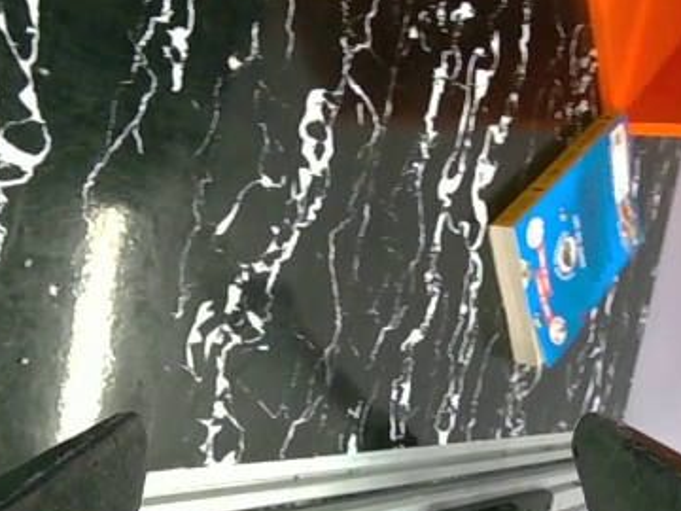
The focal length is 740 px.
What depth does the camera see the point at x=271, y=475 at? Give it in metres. Approx. 0.409 metres
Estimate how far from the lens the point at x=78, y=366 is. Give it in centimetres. Approx. 31.5 centimetres
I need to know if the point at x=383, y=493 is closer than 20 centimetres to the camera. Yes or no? No
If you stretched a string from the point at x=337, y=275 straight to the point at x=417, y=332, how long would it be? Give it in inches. Approx. 3.7 inches
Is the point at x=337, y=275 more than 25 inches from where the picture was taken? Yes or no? No
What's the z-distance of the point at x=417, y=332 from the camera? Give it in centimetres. Approx. 49.2 centimetres
